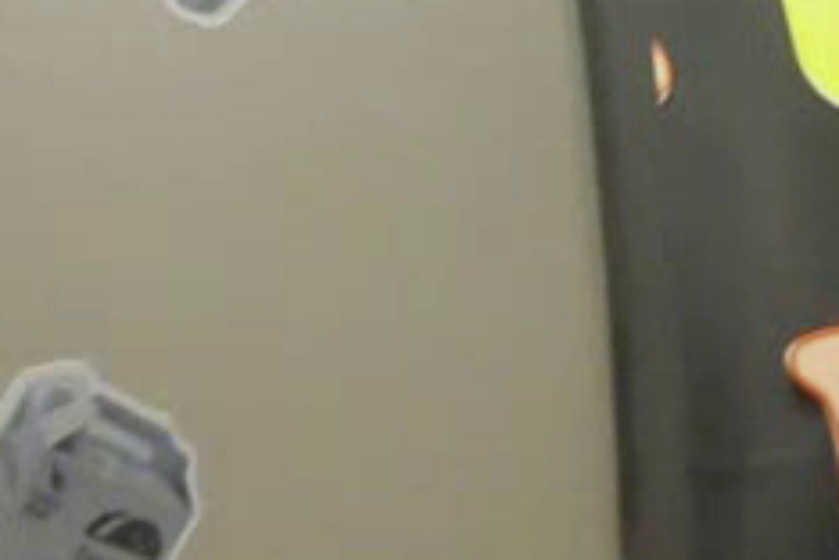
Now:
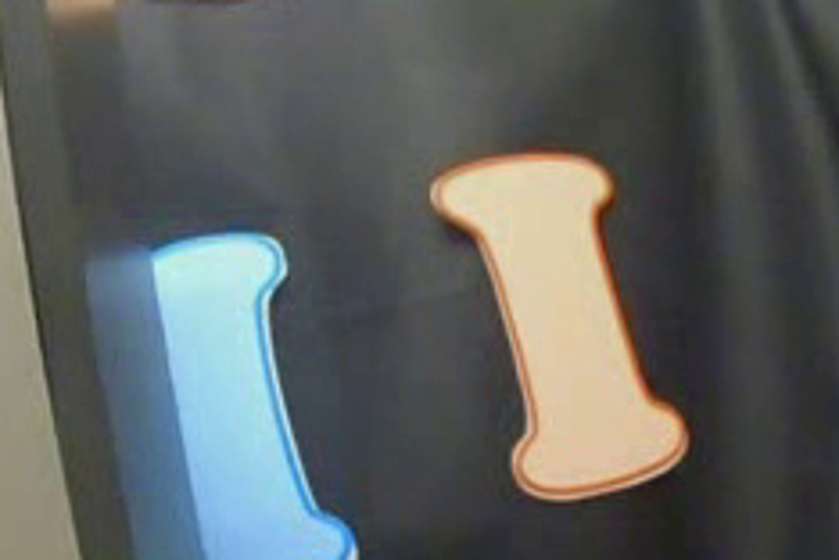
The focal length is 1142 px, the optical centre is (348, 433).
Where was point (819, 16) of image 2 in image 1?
out of view
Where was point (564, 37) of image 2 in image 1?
out of view
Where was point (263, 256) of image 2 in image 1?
hidden
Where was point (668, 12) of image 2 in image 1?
out of view
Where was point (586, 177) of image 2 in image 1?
out of view
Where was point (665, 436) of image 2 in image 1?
out of view
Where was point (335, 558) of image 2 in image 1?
out of view
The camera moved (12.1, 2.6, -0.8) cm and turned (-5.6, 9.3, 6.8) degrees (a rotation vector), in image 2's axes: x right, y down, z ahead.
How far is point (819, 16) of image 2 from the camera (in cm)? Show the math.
Match in image 1: out of view, so can't triangulate
Depth by eye ≈ 92.4 cm
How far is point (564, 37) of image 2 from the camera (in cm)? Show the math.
Match in image 1: out of view, so can't triangulate
Depth by eye ≈ 96.0 cm
